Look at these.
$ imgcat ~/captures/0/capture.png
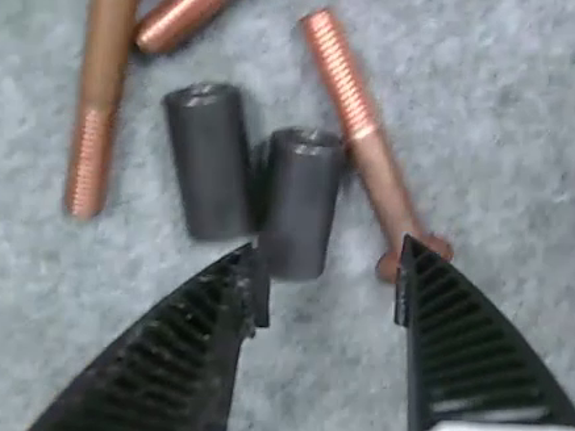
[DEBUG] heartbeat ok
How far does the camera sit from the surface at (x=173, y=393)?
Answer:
Around 9.4cm
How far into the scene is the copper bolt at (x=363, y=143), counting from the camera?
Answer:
Around 14.1cm
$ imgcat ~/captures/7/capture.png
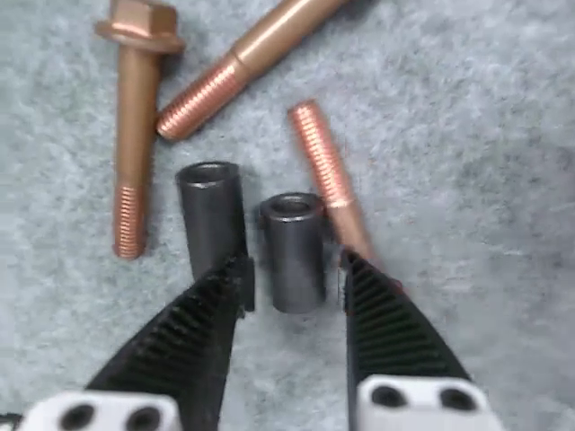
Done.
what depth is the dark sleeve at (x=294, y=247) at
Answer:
Around 11.3cm
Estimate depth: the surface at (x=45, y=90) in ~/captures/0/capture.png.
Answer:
Around 13.7cm
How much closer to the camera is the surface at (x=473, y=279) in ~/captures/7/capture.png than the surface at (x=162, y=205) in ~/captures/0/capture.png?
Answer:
2.3cm
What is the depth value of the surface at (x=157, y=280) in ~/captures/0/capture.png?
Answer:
Around 15.9cm
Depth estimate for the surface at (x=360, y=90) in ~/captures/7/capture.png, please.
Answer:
Around 10.4cm
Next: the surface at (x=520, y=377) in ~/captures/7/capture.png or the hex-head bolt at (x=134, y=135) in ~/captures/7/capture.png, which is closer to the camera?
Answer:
The hex-head bolt at (x=134, y=135) in ~/captures/7/capture.png
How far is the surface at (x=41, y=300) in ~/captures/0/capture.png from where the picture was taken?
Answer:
Around 15.8cm
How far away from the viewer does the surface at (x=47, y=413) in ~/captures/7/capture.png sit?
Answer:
Around 7.1cm
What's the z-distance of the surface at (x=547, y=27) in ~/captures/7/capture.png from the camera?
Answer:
Around 9.5cm
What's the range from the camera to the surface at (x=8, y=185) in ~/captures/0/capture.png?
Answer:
Around 14.6cm
